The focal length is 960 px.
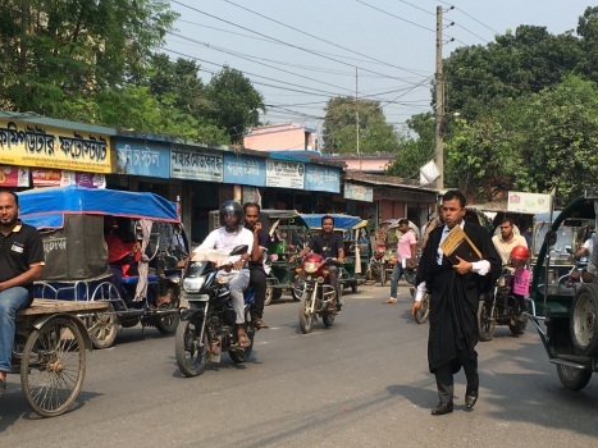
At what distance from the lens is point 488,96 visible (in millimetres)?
64560

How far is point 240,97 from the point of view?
63.9m

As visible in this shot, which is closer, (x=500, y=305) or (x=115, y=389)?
(x=115, y=389)

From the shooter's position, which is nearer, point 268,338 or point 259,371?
point 259,371

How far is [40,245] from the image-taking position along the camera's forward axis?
753 centimetres

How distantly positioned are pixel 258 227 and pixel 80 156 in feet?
40.7

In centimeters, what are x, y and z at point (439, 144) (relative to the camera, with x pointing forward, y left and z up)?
(3787, -544, 312)

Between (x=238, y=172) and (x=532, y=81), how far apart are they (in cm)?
4036

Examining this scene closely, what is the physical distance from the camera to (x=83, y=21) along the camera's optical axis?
30.5m

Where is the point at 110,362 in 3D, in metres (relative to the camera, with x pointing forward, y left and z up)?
(11.35, 2.25, -1.66)

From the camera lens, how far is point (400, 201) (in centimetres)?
4532

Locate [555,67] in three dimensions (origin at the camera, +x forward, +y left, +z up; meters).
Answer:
(67.32, -17.48, 10.79)

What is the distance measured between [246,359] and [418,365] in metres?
2.04

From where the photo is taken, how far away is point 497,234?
16.9 meters

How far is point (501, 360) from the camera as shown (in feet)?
41.8

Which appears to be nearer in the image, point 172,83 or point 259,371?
point 259,371

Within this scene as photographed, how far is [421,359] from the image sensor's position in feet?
40.1

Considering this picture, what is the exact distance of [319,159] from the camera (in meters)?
38.7

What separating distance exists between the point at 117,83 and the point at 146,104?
51.3 inches

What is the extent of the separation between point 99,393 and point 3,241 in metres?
2.25

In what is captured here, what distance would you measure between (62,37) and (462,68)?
134 feet

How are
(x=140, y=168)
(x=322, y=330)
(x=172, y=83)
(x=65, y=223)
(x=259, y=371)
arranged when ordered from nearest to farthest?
(x=259, y=371)
(x=65, y=223)
(x=322, y=330)
(x=140, y=168)
(x=172, y=83)

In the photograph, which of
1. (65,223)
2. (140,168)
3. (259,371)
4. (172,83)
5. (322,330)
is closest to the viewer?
(259,371)
